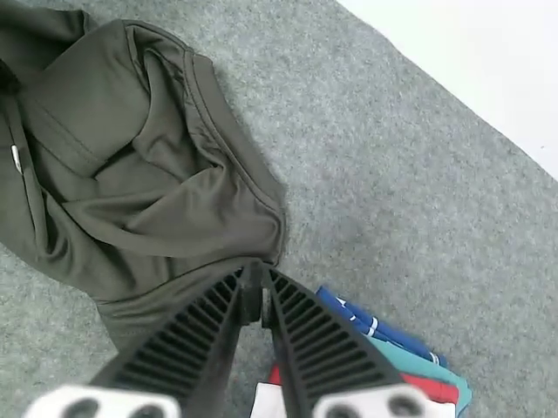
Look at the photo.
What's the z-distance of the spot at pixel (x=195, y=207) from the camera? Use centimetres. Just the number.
33.1
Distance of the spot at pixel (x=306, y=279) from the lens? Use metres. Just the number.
0.362
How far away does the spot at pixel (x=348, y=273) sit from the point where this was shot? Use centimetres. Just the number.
37.9
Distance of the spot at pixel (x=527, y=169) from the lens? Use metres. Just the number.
0.496
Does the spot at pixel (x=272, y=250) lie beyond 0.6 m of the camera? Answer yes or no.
no
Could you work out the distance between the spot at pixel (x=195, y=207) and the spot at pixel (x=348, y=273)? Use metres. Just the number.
0.158
